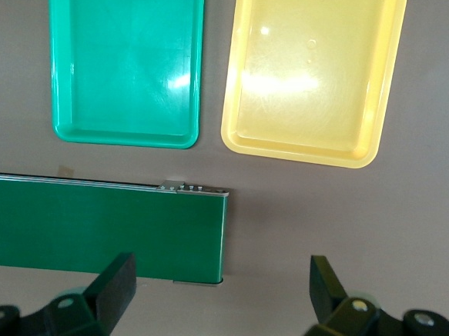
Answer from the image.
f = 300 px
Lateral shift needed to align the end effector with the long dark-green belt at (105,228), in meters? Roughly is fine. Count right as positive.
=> -0.22
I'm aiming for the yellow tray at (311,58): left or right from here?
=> right
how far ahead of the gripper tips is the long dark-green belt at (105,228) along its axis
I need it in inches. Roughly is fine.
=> 12
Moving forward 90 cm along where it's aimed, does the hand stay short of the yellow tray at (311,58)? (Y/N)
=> N
